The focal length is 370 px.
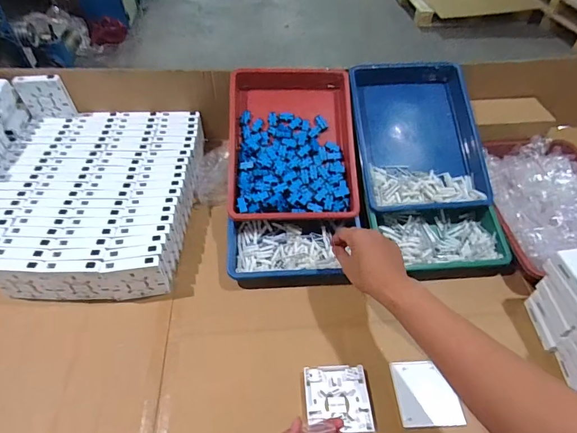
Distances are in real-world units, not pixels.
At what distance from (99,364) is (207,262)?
22.7 centimetres

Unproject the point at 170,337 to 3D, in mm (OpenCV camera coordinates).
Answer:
(-185, 191, 577)

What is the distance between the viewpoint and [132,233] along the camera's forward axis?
23.74 inches

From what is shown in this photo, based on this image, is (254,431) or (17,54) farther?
(17,54)

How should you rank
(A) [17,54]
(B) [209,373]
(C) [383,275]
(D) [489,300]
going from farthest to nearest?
(A) [17,54], (D) [489,300], (B) [209,373], (C) [383,275]

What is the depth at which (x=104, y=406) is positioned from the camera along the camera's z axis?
1.686 feet

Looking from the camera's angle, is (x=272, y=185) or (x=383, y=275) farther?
(x=272, y=185)

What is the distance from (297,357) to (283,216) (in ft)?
0.795

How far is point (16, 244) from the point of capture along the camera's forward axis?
0.583 metres

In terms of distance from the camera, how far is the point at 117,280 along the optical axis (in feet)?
1.898

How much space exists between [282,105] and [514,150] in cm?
52.8

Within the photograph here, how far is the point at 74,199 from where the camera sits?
648mm

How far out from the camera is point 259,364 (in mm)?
578

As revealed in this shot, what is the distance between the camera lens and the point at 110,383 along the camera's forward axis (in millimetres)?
533

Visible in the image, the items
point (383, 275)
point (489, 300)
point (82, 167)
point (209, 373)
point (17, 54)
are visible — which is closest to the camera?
point (383, 275)

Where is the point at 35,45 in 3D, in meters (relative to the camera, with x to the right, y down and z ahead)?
(-1.408, -0.952, 2.046)

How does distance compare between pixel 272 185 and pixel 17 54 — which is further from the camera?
pixel 17 54

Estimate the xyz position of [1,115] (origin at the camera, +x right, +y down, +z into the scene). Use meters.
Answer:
(-0.568, -0.199, 0.727)

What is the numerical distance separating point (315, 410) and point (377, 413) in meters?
0.085

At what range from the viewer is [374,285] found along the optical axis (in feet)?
1.641

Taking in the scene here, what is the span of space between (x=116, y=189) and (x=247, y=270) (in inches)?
11.06

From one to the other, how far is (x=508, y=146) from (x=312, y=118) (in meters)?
0.455

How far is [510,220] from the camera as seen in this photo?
0.728 metres
